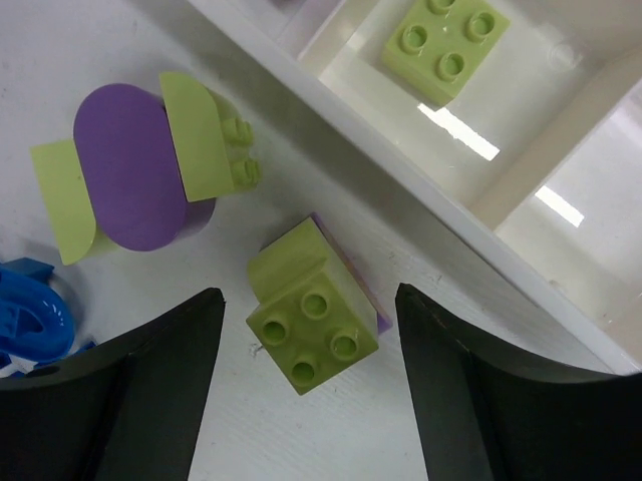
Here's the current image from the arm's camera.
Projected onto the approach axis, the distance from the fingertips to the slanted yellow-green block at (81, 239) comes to 2.0 centimeters.
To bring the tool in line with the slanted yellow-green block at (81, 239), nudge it left.
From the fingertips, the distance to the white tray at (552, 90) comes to 12.5 centimeters.
